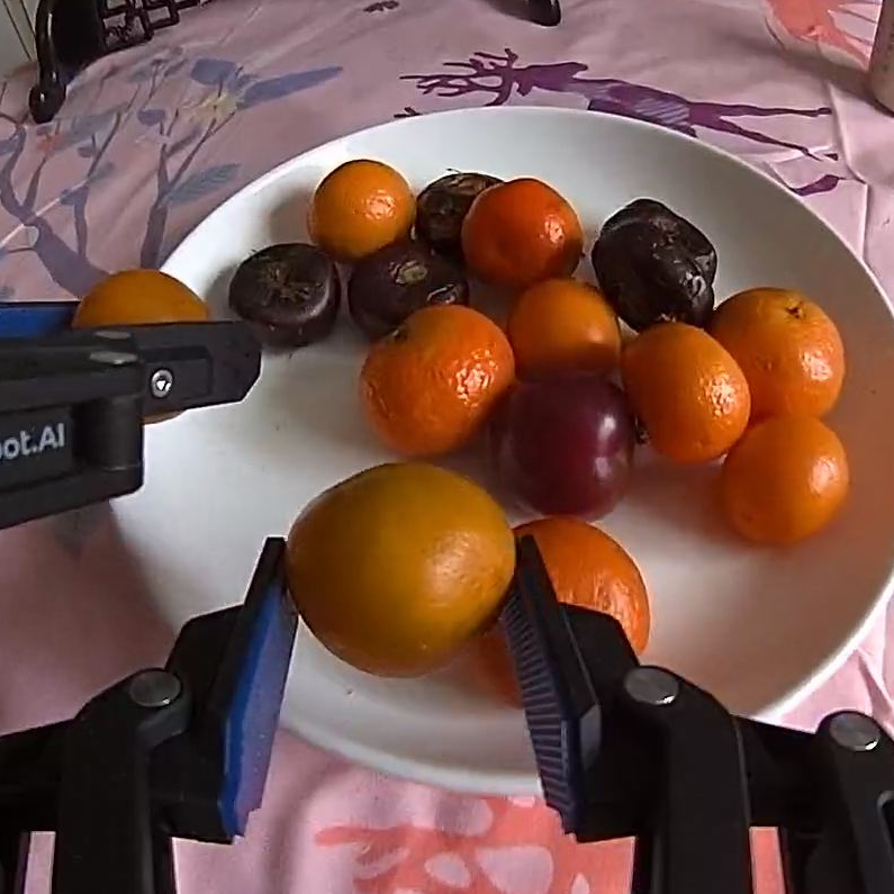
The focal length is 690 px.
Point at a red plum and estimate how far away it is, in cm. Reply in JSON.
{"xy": [565, 444], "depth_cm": 16.7}
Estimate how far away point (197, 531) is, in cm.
18.5
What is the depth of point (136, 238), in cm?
31.0
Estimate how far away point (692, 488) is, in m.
0.189
